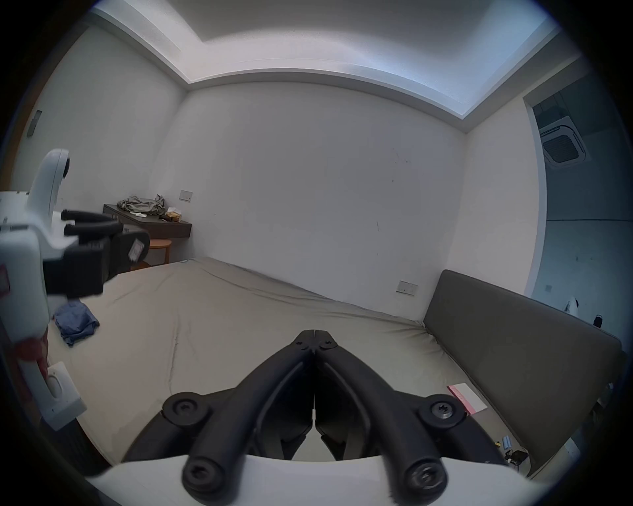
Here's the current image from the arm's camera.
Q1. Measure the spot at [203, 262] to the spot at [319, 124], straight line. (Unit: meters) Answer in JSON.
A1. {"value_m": 1.50}

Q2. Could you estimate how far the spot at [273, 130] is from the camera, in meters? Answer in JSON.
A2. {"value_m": 1.38}

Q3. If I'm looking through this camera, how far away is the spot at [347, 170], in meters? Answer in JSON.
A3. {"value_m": 1.36}

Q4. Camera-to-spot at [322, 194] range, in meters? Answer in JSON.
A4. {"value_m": 1.40}

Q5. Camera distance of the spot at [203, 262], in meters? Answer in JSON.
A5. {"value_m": 1.35}

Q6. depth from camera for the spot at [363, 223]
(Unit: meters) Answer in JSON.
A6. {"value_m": 1.39}

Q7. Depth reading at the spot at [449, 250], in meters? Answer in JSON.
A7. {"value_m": 1.33}

